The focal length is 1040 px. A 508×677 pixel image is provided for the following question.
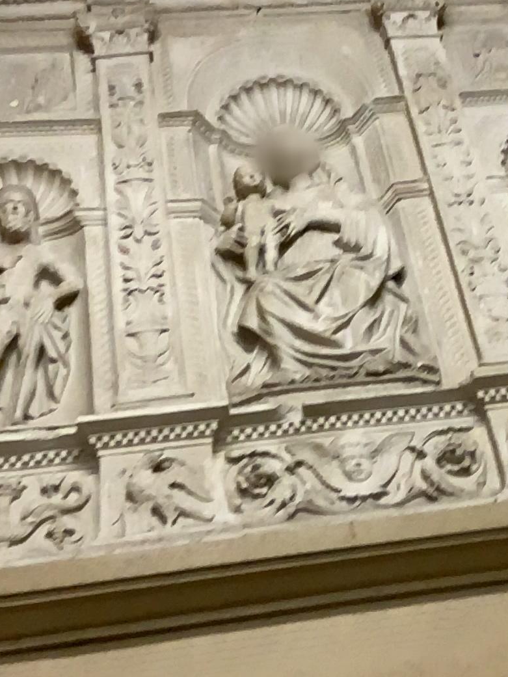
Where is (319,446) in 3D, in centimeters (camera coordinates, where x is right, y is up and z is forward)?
(13, -21, 207)

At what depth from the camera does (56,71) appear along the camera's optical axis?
2782 millimetres

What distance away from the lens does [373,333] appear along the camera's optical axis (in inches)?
89.0

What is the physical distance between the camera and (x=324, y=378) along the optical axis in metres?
2.18

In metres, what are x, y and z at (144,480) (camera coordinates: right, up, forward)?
(-0.21, -0.27, 2.02)

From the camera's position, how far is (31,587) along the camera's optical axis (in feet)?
5.84

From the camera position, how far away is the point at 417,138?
2600 millimetres

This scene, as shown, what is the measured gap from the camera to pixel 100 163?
2.56m

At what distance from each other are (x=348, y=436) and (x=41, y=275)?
81 centimetres

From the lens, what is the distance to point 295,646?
1.80m

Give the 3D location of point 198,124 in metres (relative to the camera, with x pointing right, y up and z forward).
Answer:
(-0.14, 0.55, 2.68)

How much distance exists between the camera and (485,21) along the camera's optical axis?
2.93m

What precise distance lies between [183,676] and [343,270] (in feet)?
3.24

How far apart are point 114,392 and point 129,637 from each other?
0.55 meters

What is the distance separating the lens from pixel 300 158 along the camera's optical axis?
261 centimetres
